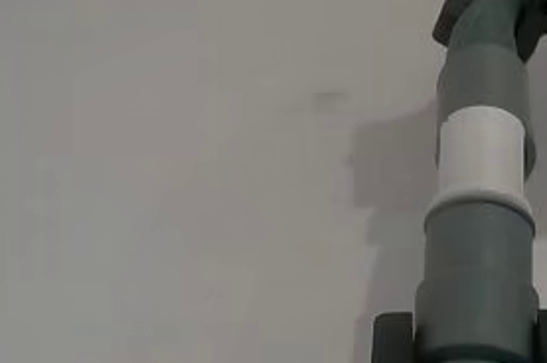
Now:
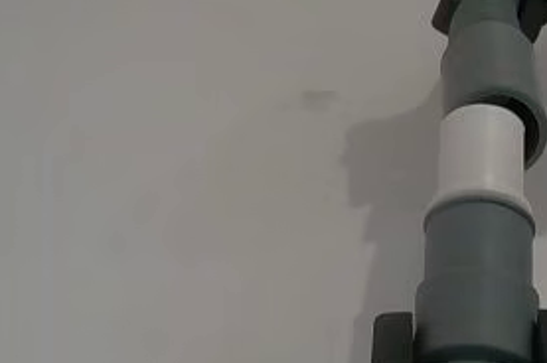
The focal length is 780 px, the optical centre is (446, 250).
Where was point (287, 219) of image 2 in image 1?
[295, 221]
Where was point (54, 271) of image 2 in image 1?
[75, 271]
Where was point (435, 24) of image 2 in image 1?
[435, 36]
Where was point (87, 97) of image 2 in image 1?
[106, 96]
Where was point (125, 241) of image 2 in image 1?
[142, 242]
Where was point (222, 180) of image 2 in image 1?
[234, 181]
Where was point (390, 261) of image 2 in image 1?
[392, 264]
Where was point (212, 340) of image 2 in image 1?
[223, 340]
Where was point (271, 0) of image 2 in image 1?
out of view
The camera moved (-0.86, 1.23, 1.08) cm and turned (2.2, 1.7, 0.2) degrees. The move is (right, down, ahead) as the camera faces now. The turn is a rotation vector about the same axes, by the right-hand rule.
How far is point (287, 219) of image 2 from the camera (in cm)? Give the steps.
Same point in image 1: (295, 221)
Lens distortion: small
With the camera's turn undone = (295, 221) rotated by (-2.2, -1.7, -0.2) degrees = (271, 251)
Disparity in y = 251 − 219 = 32 px
Pixels from centre = 251 − 250 = 1 px
Depth = (focal length × move down − pixels from centre × move ahead) / disparity = (780 × 1.23 − 1 × 1.08) / 32 = (959.4 − 1.08) / 32 = 958.32 / 32 = 29.9 cm
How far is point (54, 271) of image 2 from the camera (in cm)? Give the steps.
Same point in image 1: (75, 271)
Lens distortion: small
With the camera's turn undone = (75, 271) rotated by (-2.2, -1.7, -0.2) degrees = (46, 303)
Disparity in y = 303 − 271 = 32 px
Pixels from centre = 303 − 250 = 53 px
Depth = (focal length × move down − pixels from centre × move ahead) / disparity = (780 × 1.23 − 53 × 1.08) / 32 = (959.4 − 57.24) / 32 = 902.16 / 32 = 28.2 cm
